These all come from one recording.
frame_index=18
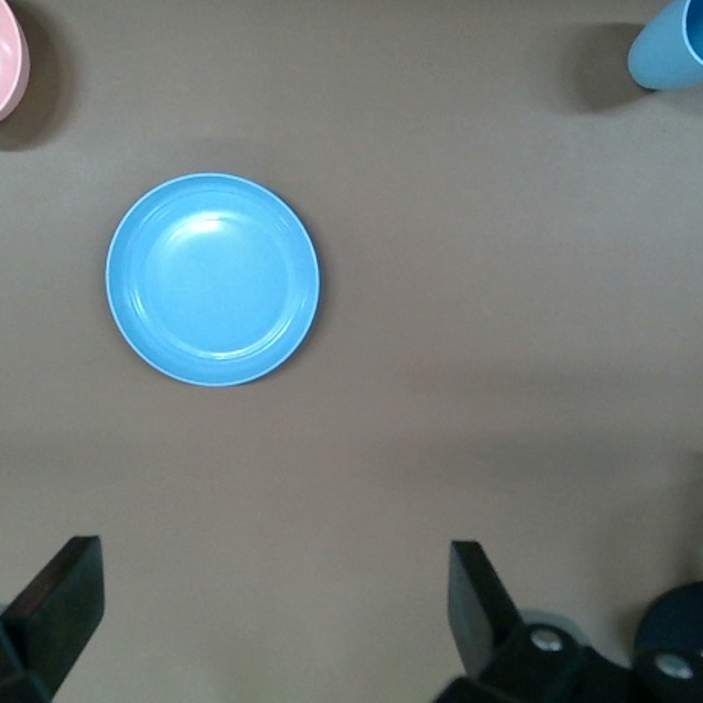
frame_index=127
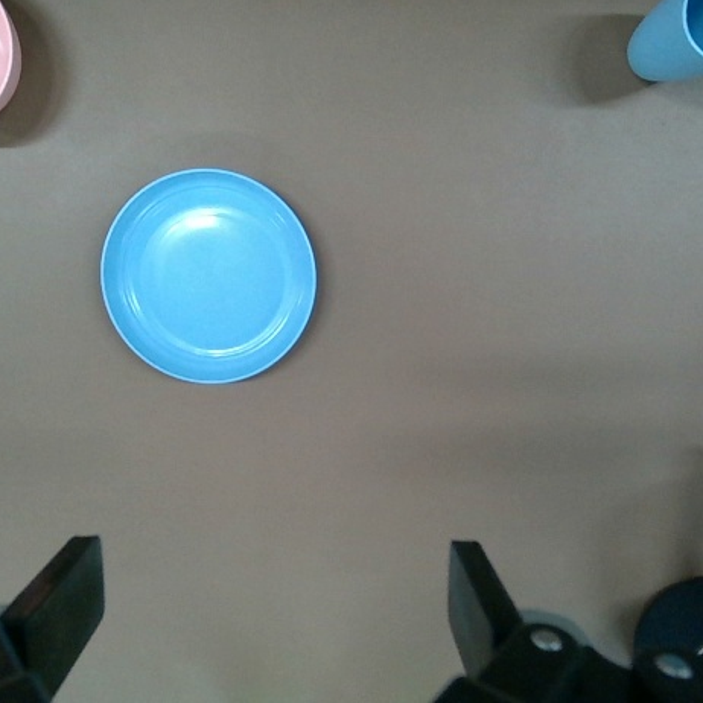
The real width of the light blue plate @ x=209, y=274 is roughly 20.1cm.
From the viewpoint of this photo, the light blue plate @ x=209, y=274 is 56.0cm away.
